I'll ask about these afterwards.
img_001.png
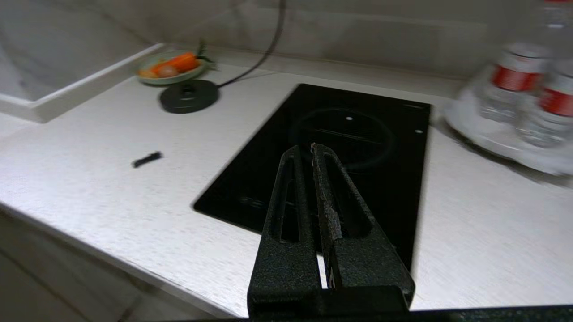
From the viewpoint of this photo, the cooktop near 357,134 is 20.6 in away.
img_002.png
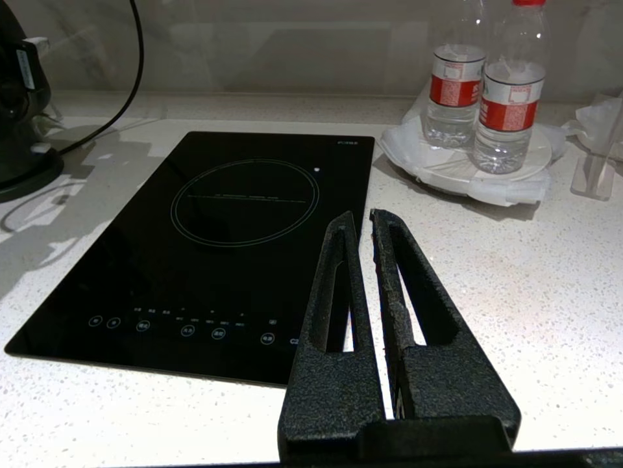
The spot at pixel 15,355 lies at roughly 15.0 in from the camera.
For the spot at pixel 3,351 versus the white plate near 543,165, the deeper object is the white plate near 543,165.
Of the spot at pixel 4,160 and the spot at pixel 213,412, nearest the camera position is the spot at pixel 213,412.
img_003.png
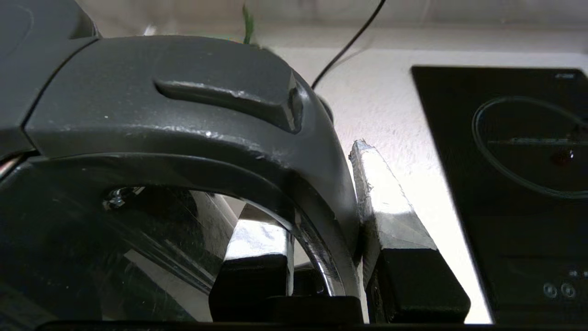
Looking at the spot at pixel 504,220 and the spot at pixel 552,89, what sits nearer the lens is the spot at pixel 504,220.
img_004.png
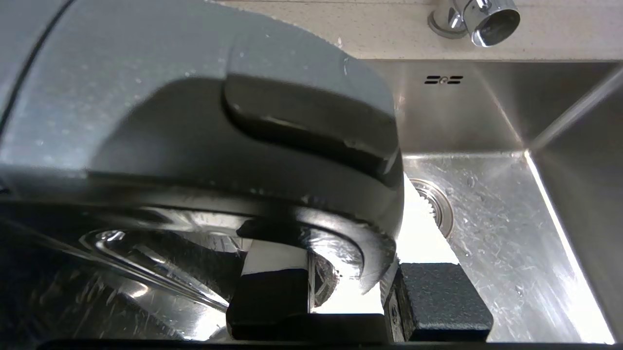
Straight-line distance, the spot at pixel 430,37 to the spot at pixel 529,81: 5.9 in.
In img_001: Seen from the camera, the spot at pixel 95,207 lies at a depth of 16.5 in.
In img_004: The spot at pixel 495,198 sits 20.7 in from the camera.
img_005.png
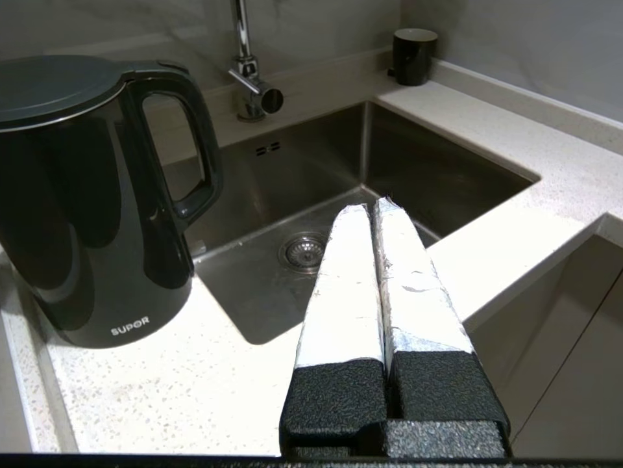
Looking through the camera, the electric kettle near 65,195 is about 12.1 in away.
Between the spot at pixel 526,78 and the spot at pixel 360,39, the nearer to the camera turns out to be the spot at pixel 526,78.
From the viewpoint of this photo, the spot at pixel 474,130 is 27.8 in away.
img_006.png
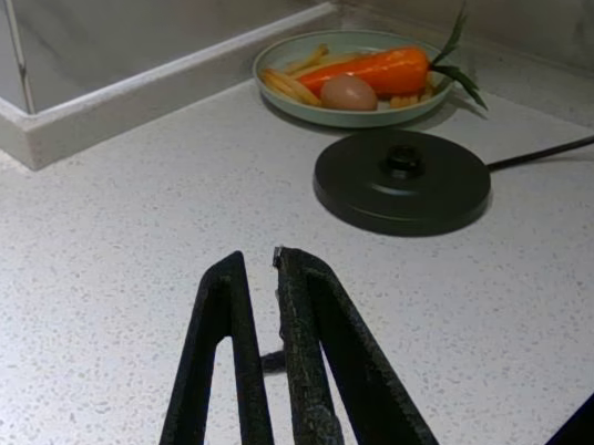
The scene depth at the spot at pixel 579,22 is 26.0 in.
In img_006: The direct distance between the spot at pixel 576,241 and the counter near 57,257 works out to 14.7 in.
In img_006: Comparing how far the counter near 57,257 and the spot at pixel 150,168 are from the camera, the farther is the spot at pixel 150,168.
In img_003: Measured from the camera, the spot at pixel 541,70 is 22.7 in away.
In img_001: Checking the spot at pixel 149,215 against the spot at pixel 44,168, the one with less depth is the spot at pixel 149,215.
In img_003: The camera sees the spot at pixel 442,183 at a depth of 16.6 in.
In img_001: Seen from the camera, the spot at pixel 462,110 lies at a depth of 19.7 in.
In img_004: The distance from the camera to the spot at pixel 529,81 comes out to 15.9 in.
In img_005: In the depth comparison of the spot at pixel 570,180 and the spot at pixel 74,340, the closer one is the spot at pixel 74,340.
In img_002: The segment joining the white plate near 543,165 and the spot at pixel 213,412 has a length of 17.5 in.
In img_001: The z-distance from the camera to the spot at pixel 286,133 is 21.1 in.
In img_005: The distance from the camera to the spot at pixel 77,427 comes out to 13.9 in.
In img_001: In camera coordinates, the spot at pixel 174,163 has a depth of 19.2 in.
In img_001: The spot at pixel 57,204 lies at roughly 16.8 in from the camera.
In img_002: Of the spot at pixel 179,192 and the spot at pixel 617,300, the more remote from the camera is the spot at pixel 179,192.
